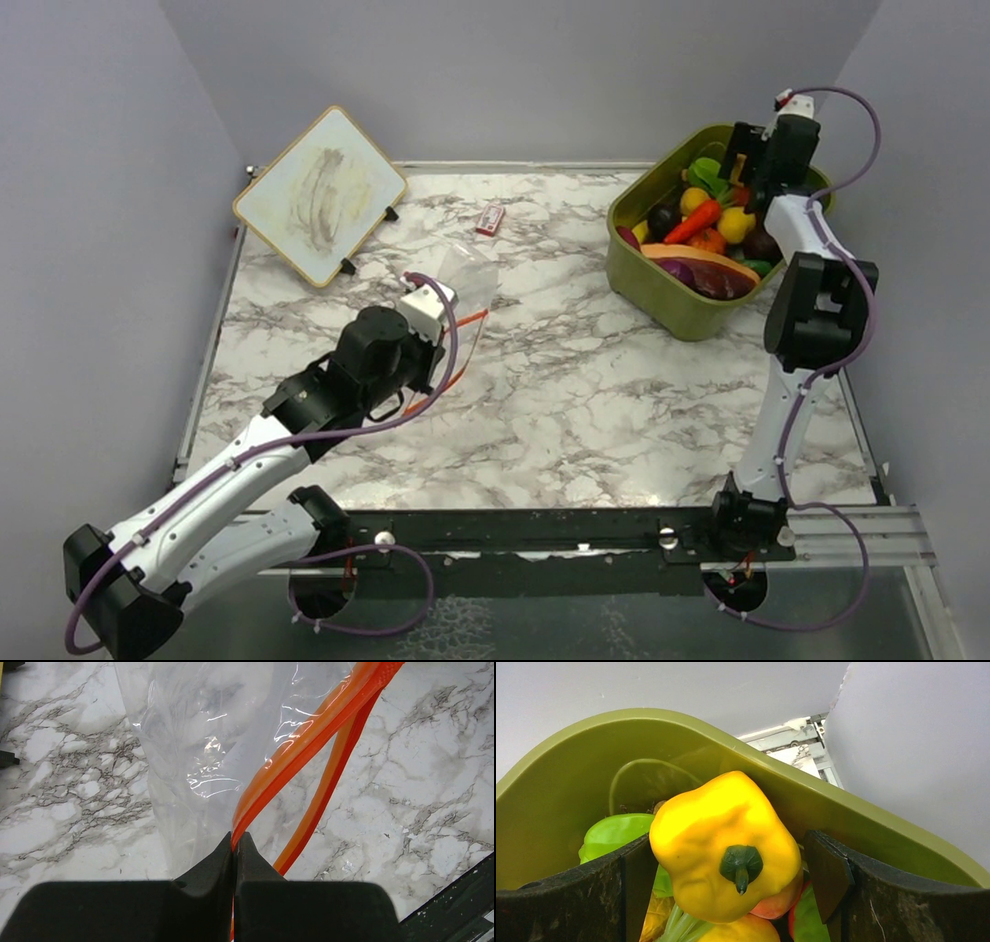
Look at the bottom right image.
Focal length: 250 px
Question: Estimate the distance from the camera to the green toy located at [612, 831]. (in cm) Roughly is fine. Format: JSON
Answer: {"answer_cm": 17}

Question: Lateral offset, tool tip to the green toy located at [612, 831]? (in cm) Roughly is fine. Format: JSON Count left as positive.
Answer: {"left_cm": 8}

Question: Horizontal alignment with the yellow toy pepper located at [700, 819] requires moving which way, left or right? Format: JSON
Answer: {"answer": "left"}

